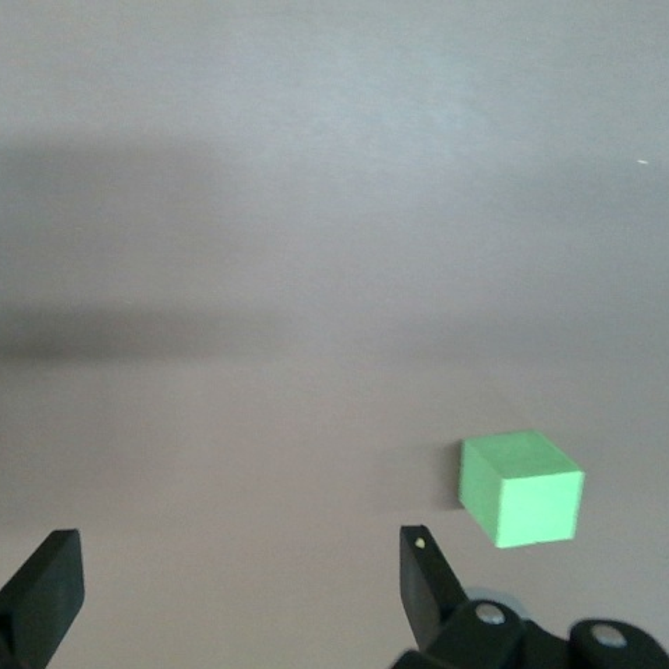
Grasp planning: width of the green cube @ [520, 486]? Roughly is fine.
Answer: That'd be about 0.09 meters.
